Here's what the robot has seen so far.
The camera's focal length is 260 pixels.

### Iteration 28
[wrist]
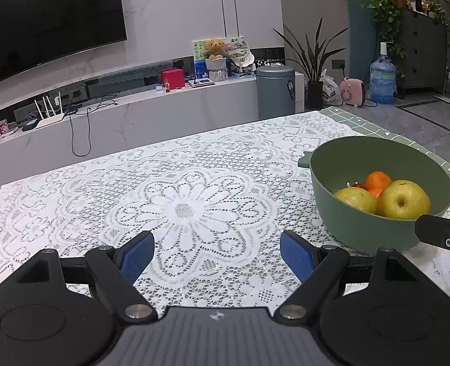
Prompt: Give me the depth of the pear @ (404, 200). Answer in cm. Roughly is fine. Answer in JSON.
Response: {"result_cm": 21}

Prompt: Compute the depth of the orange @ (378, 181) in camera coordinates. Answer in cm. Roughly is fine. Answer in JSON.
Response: {"result_cm": 33}

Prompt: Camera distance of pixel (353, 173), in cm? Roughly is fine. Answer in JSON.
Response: {"result_cm": 37}

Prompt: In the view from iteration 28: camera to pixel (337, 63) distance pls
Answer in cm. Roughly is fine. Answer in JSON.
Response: {"result_cm": 212}

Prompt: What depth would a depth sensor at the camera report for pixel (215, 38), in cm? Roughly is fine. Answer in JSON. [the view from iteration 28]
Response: {"result_cm": 167}


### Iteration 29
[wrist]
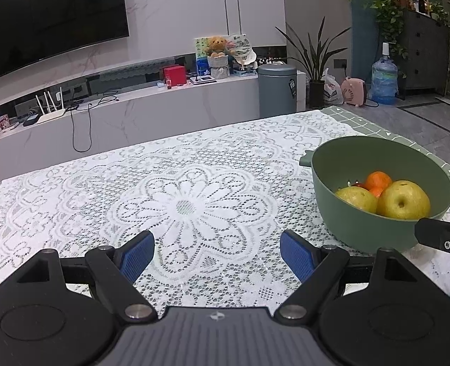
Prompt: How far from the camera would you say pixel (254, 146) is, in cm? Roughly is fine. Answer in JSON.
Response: {"result_cm": 54}

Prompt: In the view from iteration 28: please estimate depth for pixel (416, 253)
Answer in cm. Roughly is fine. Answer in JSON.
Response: {"result_cm": 25}

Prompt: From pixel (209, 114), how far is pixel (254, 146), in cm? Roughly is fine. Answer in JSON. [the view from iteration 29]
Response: {"result_cm": 119}

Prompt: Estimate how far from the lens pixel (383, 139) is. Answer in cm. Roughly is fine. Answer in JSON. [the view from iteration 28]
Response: {"result_cm": 35}

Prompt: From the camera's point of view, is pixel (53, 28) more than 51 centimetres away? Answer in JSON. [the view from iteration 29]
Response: {"result": true}

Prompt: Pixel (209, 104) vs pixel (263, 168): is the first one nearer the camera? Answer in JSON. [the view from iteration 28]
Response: {"result": false}

